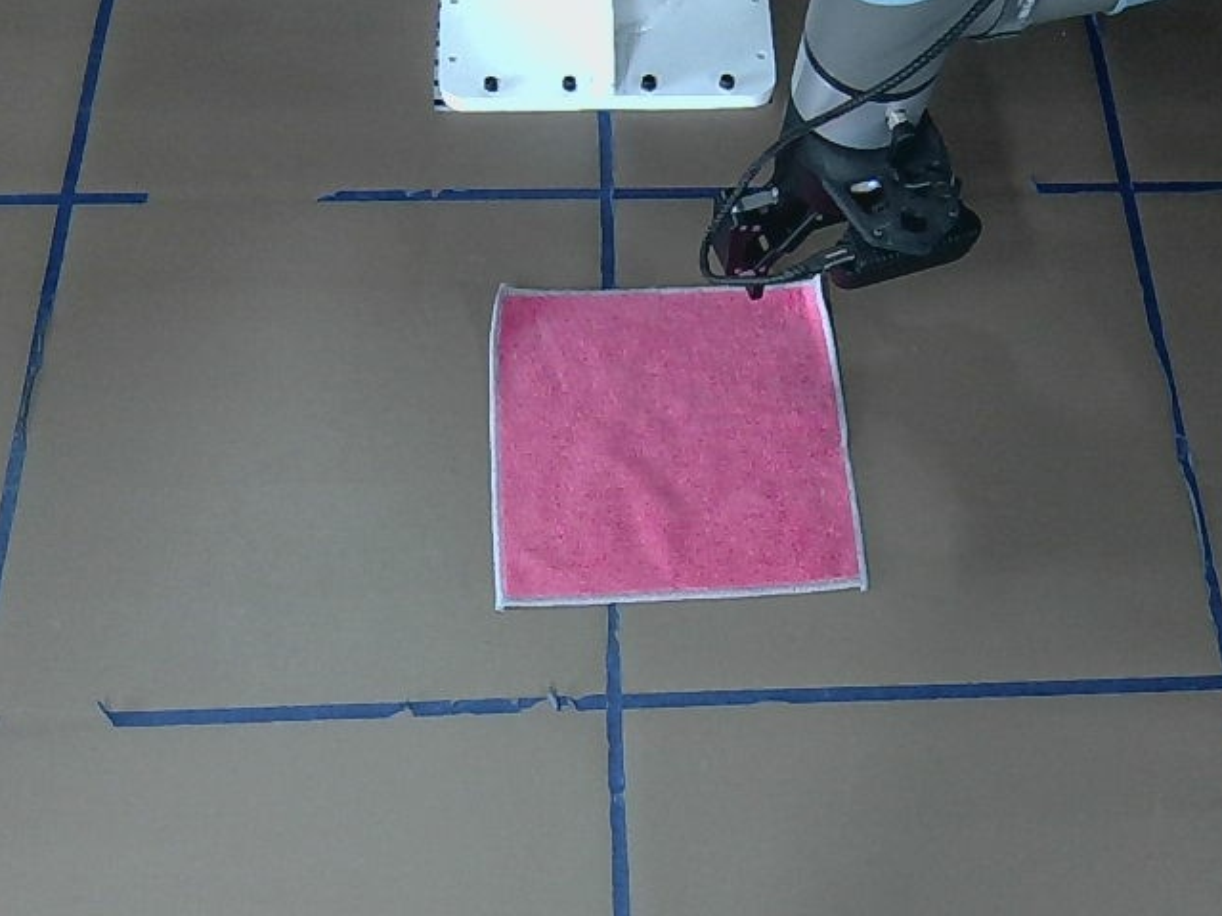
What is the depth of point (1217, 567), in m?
0.892
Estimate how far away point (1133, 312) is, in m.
0.973
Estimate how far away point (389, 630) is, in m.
0.849
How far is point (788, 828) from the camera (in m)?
0.807
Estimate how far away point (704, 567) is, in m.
0.873
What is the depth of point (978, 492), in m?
0.910
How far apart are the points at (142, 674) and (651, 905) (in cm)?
35.1
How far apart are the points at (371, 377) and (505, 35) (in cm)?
31.9
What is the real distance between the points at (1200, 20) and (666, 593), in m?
0.684
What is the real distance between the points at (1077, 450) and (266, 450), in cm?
55.9
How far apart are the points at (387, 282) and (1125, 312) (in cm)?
54.2
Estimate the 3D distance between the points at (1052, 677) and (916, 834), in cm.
13.8
